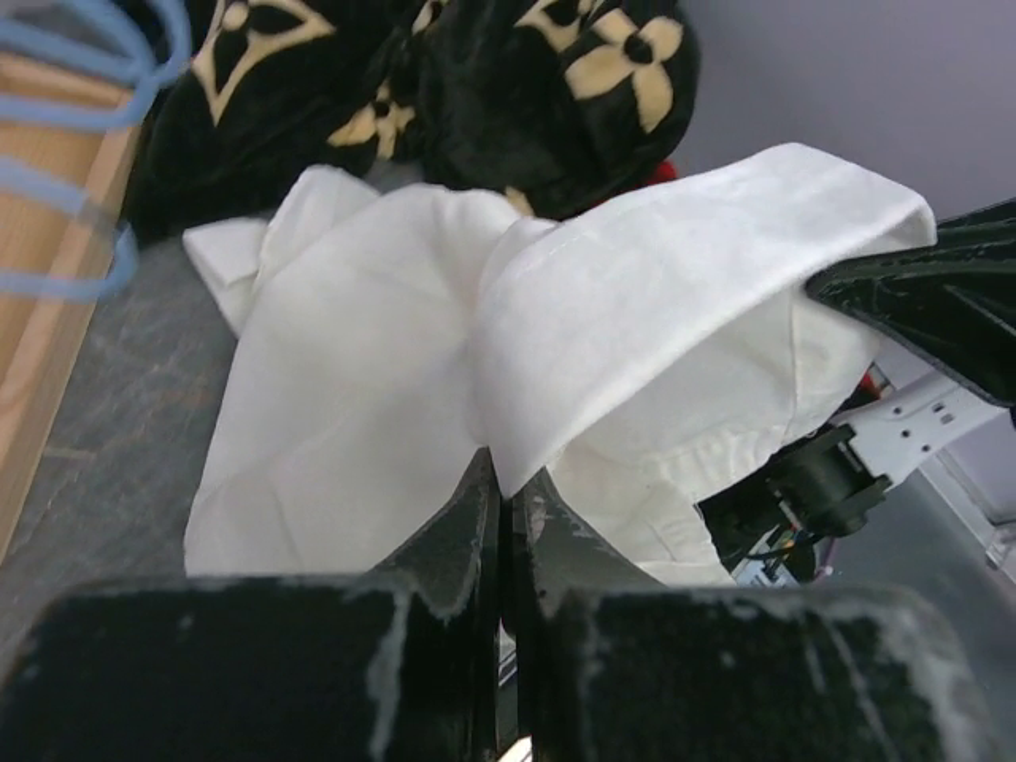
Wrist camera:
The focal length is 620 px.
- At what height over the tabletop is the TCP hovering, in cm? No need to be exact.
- 35 centimetres
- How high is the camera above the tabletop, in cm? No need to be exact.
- 49 centimetres
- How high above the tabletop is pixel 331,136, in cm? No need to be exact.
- 3 centimetres
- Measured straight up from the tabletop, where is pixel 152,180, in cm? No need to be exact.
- 3 centimetres
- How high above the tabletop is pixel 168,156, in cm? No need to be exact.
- 4 centimetres
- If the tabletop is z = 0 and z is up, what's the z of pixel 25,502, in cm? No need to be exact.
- 0 centimetres
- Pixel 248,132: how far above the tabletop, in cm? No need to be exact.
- 4 centimetres
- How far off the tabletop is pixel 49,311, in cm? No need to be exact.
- 5 centimetres
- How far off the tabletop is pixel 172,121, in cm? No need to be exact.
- 5 centimetres
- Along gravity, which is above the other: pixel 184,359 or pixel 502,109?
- Pixel 502,109
